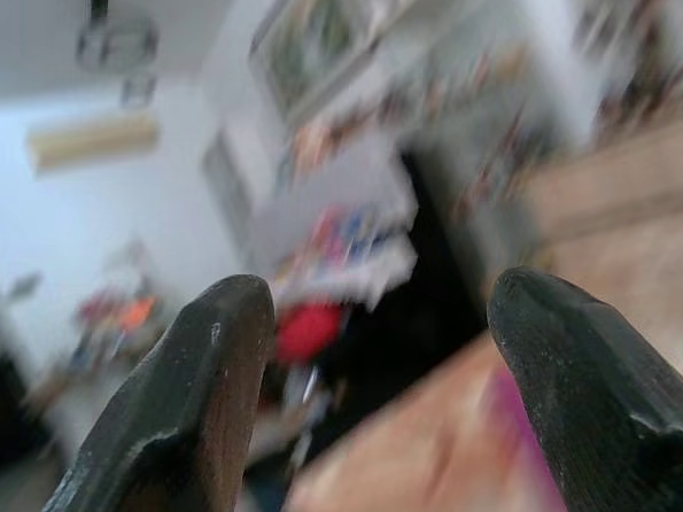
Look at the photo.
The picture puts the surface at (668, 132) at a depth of 83.2 centimetres.
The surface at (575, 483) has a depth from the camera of 7.1 centimetres.
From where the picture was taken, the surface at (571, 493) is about 7.3 centimetres away.
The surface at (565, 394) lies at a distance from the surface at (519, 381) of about 1.9 centimetres.
